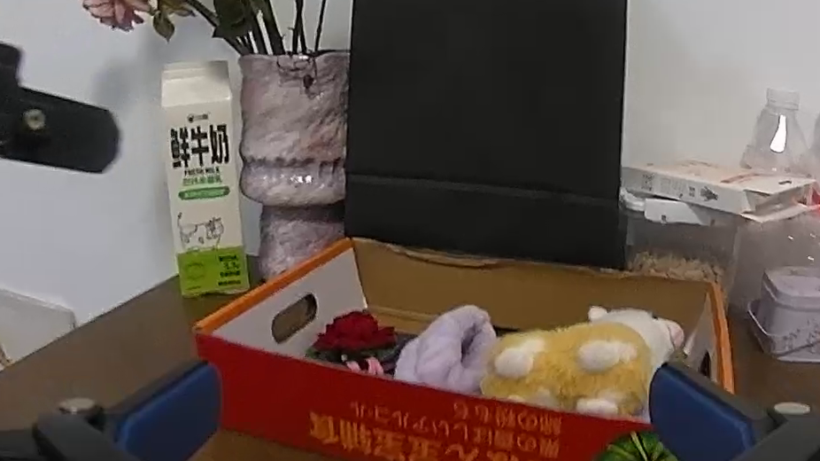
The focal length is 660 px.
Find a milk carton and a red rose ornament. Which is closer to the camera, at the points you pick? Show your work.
Milk carton: pixel (203, 183), depth ≈ 62.6 cm
Red rose ornament: pixel (353, 332), depth ≈ 50.2 cm
Compare the depths: 50.2 < 62.6
Answer: red rose ornament
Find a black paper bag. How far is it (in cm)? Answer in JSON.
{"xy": [489, 104], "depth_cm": 56.7}
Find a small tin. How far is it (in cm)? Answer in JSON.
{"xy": [816, 312], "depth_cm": 49.3}
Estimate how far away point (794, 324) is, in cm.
50.0
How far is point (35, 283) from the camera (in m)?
0.979
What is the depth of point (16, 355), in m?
1.032
